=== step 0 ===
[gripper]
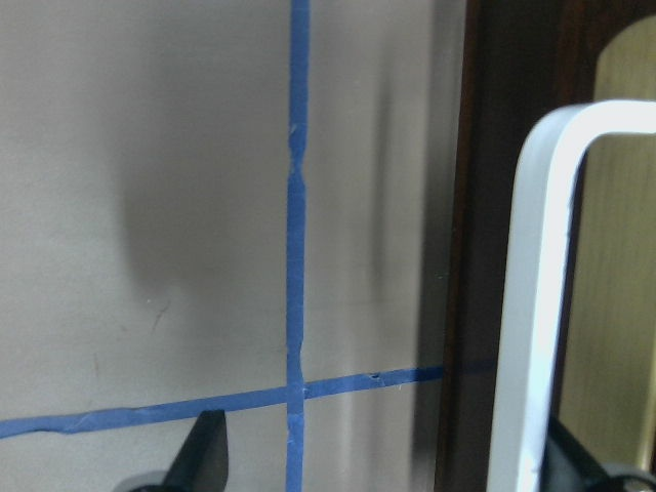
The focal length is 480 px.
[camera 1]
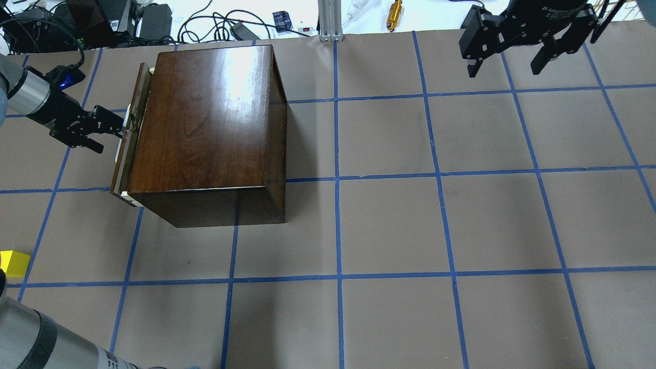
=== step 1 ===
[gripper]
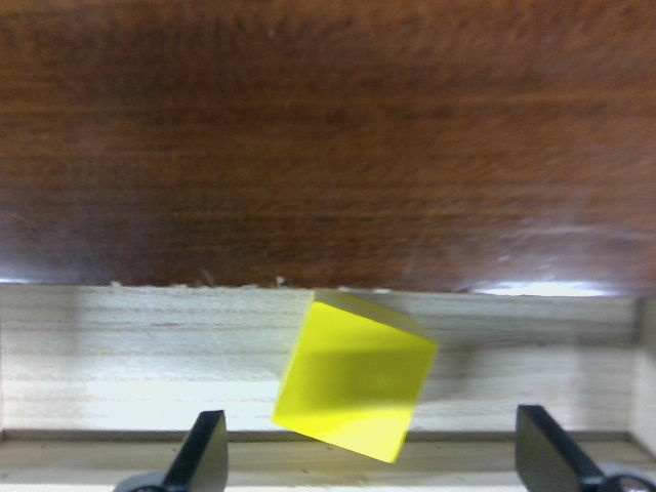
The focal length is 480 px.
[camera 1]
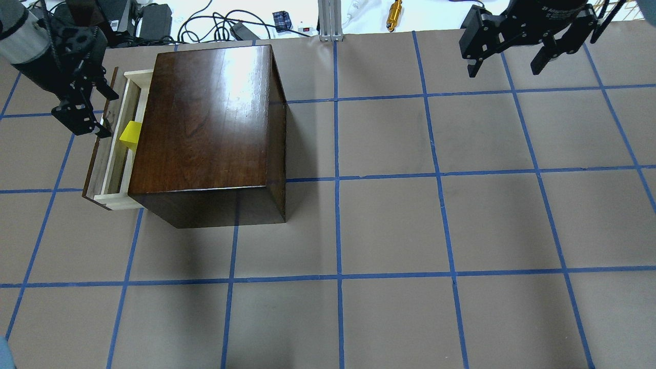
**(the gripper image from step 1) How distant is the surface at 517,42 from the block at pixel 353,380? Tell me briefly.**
About 13.1 centimeters.

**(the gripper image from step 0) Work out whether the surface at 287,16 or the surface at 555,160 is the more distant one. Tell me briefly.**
Farther: the surface at 287,16

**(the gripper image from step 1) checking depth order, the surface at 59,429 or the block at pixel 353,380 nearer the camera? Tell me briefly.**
The block at pixel 353,380 is nearer.

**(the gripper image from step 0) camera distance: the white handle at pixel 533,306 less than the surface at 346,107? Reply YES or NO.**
YES.

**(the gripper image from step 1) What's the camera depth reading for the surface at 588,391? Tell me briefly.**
About 23.5 centimeters.

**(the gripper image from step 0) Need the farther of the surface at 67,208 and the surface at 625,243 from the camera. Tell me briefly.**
The surface at 67,208.

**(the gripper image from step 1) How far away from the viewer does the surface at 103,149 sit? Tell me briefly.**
Close to 13.5 centimeters.

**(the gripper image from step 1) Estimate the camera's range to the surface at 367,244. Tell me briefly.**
It's about 13.9 centimeters away.

